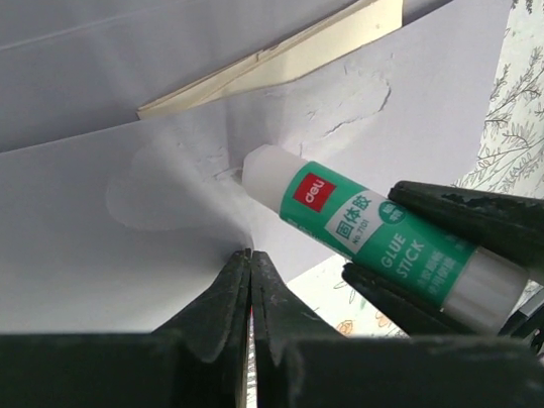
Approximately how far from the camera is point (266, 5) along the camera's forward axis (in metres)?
0.114

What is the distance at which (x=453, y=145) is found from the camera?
20.0 centimetres

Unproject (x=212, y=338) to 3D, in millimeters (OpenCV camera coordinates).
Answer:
(-10, 23, 73)

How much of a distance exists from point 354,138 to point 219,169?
5.6 centimetres

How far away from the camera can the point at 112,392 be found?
0.031 meters

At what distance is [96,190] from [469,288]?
92 millimetres

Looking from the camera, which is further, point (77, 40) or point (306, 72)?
point (306, 72)

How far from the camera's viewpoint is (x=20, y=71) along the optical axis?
8.8 centimetres

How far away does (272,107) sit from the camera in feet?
0.423

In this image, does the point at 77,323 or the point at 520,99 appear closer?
the point at 77,323

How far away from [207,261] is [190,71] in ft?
0.204

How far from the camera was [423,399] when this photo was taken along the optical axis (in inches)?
1.22

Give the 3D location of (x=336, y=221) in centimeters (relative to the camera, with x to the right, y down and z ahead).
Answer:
(1.6, 0.4, 11.0)

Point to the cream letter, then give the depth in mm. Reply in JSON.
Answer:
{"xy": [283, 53], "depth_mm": 123}

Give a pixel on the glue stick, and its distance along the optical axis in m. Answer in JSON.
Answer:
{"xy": [363, 234], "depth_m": 0.107}

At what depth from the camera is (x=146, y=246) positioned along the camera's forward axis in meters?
0.126

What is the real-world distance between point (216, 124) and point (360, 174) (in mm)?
70

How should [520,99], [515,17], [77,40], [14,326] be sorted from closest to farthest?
1. [77,40]
2. [14,326]
3. [515,17]
4. [520,99]

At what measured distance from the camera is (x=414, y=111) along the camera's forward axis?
171 millimetres
